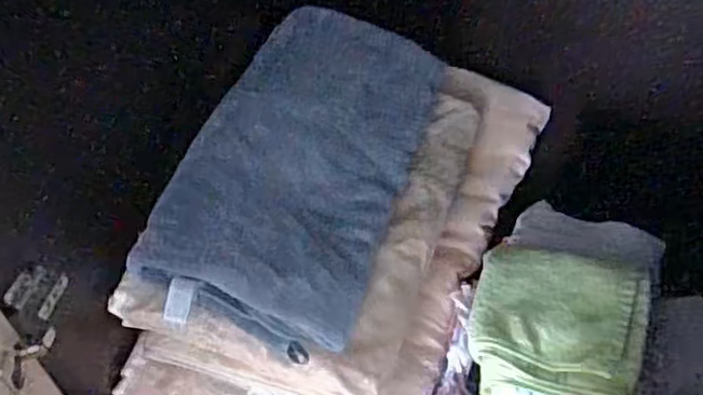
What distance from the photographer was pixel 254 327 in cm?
68.5

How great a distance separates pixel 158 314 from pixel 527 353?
0.351 m

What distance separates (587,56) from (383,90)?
0.269m

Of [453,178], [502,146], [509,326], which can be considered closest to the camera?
[509,326]

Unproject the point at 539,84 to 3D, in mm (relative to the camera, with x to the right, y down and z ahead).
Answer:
(239, -144, 923)

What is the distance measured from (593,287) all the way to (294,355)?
0.292 metres

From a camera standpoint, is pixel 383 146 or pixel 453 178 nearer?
pixel 383 146

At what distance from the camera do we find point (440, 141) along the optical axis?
0.841m

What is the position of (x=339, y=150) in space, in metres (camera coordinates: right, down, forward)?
(-0.012, -0.047, 0.724)

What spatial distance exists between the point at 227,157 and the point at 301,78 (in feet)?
0.368

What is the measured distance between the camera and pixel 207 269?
0.686m

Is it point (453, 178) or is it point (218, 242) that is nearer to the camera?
point (218, 242)

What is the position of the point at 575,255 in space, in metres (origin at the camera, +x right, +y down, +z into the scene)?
(0.222, 0.057, 0.727)

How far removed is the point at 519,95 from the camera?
0.916 m

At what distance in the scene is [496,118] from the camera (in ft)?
3.030

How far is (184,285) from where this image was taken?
2.266ft

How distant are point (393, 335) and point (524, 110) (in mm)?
357

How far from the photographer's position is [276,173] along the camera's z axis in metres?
0.704

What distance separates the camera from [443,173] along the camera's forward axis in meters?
0.831

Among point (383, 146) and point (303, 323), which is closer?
point (303, 323)

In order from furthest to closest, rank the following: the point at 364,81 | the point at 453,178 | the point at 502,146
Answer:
1. the point at 502,146
2. the point at 453,178
3. the point at 364,81

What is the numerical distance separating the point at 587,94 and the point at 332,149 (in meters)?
0.340

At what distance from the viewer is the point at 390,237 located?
0.762 metres
